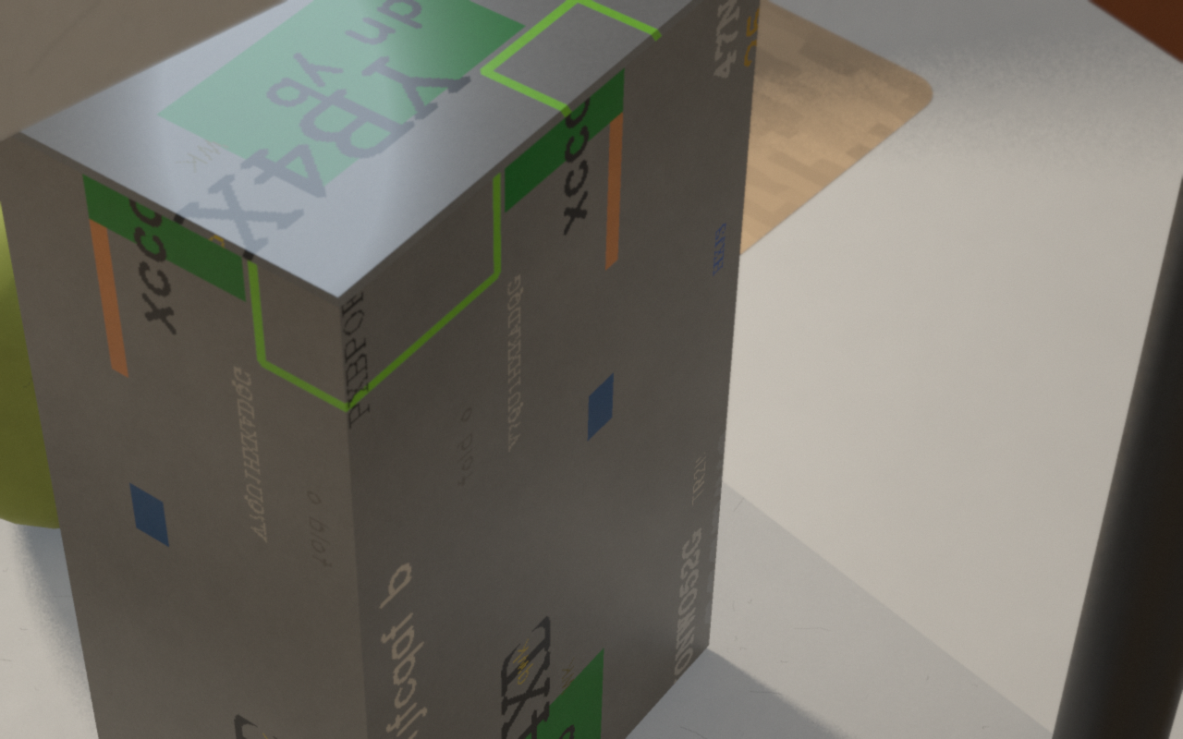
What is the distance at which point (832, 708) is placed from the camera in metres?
0.481

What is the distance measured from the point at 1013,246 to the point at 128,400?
2.245 ft

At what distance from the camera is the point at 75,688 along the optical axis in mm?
481

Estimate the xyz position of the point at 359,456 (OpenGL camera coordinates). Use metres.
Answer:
(-0.031, -0.012, -0.342)

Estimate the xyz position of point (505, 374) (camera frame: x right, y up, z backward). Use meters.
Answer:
(-0.012, -0.001, -0.368)

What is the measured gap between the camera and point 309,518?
1.165ft

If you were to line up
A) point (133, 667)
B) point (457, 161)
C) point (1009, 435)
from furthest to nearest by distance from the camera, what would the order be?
1. point (1009, 435)
2. point (133, 667)
3. point (457, 161)

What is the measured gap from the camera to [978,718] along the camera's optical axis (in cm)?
48.0

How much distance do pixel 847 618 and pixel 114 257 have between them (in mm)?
199

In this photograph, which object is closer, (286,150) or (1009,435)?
(286,150)

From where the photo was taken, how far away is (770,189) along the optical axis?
3.377 feet

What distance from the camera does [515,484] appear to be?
38.7 cm

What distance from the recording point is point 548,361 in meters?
0.378

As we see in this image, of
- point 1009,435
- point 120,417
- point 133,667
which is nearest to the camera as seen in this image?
point 120,417

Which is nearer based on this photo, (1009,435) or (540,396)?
(540,396)

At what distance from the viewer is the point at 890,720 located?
0.479m

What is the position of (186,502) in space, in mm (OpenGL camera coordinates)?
(-59, -19, -373)

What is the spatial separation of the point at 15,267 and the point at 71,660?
0.141m

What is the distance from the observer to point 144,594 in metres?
0.398

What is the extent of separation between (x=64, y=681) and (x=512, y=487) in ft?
0.446

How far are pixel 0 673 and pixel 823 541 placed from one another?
1.483 feet

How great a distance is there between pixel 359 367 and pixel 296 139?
0.113ft
